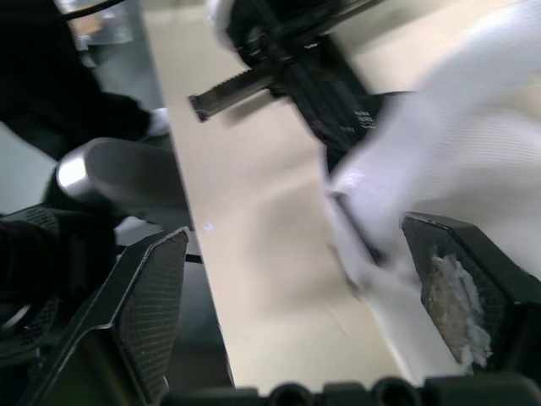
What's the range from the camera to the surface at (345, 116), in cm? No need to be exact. Roughly 14 cm.
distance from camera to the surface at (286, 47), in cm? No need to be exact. Roughly 15 cm.
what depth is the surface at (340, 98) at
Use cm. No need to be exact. Roughly 14 cm.
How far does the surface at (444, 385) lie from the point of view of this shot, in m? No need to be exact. Roughly 0.05 m.
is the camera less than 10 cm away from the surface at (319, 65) Nope.
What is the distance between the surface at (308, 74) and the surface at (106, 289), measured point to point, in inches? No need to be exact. Roughly 5 in.
